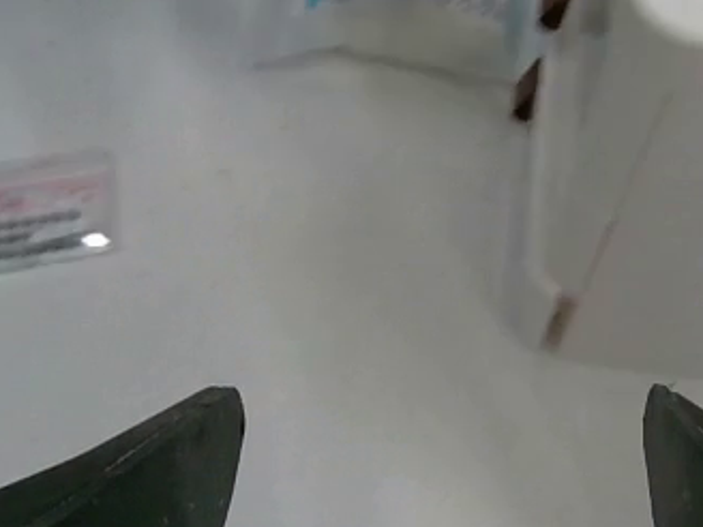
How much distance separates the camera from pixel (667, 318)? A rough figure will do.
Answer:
35 centimetres
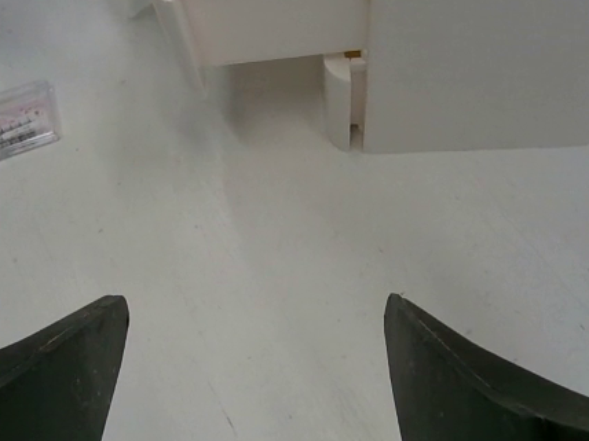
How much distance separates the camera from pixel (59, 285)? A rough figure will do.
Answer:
37 centimetres
